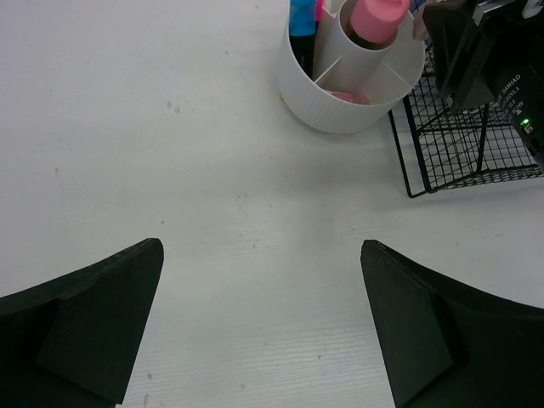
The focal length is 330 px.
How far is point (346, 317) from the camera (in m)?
0.370
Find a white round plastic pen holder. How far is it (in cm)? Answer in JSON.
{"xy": [386, 84], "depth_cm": 34.7}
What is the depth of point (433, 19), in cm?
24.0
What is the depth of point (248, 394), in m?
0.338
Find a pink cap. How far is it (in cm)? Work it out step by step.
Pixel: (376, 19)
Opposite edges: (350, 21), (400, 21)
Apparent size = 400 - 350 = 50 px
Real size ≈ 4.3 cm
Distance from the camera = focal length * real size / apparent size = 330 * 4.3 / 50 = 28.4 cm
